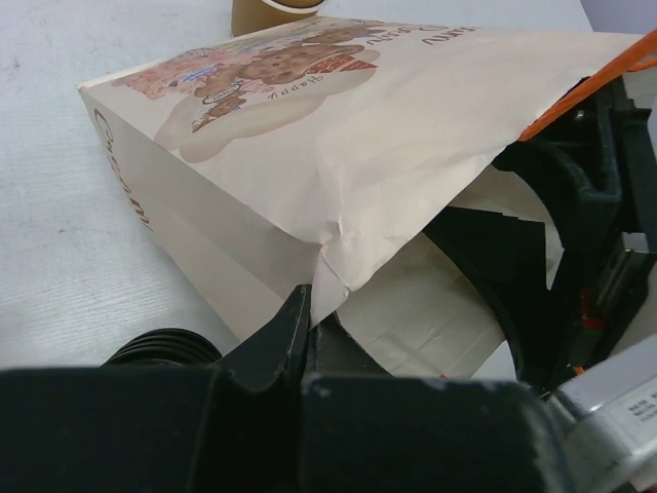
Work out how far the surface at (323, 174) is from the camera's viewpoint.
138 millimeters

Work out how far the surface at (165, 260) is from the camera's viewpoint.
335 millimeters

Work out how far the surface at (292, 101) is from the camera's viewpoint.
179 millimeters

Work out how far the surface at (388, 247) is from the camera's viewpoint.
120 millimeters

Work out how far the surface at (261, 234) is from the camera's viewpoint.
151 millimeters

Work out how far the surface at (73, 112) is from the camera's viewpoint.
334 millimeters

